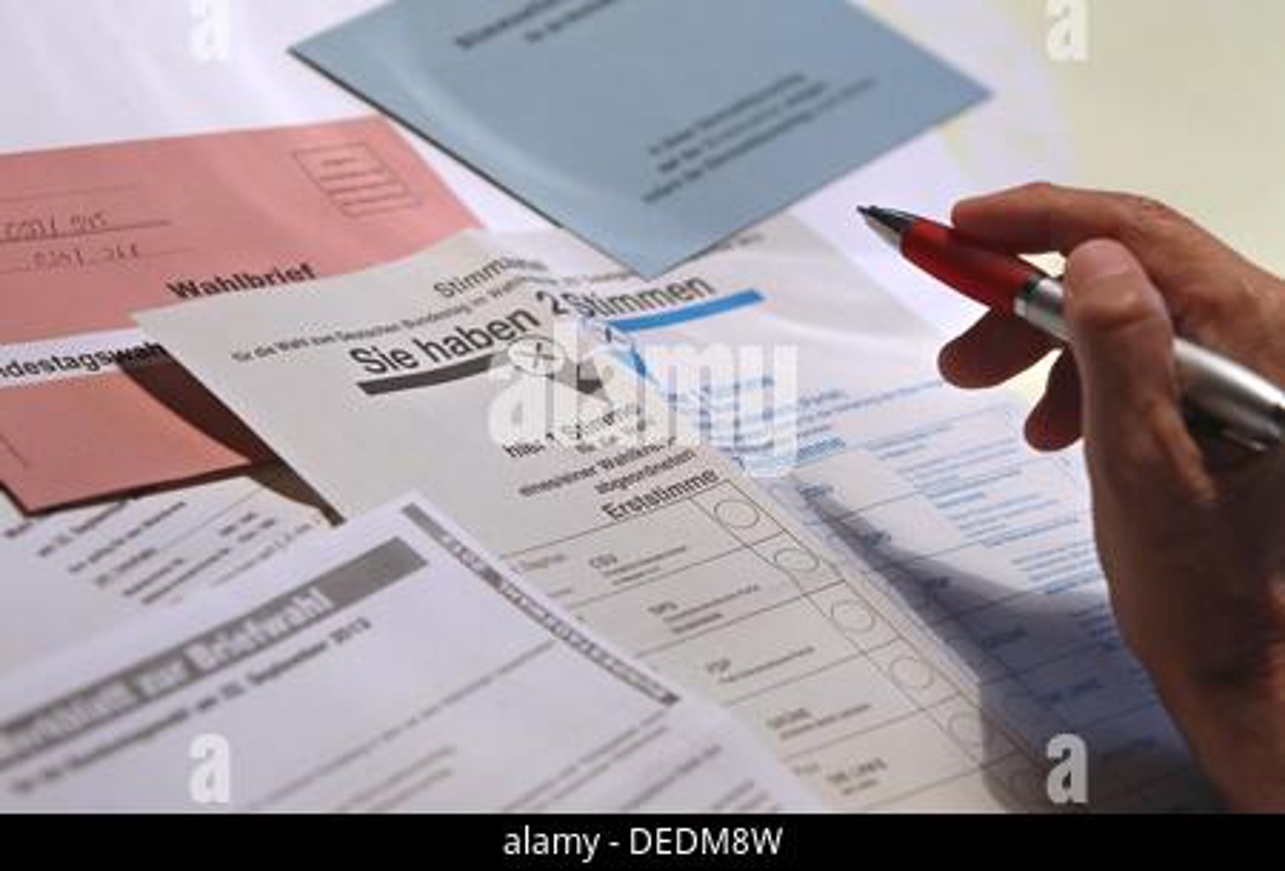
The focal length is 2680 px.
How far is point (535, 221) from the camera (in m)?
0.78
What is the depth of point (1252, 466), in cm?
62.2
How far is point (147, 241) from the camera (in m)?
0.73
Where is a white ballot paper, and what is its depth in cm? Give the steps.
Position in the image: (698, 515)
Edges: (141, 318), (1169, 729)
Apparent size = sqrt((1169 - 141)^2 + (729 - 318)^2) = 1107 px
Physical size: about 28.0 cm
Distance = focal length * physical size / apparent size = 2680 * 28.0 / 1107 = 67.8 cm
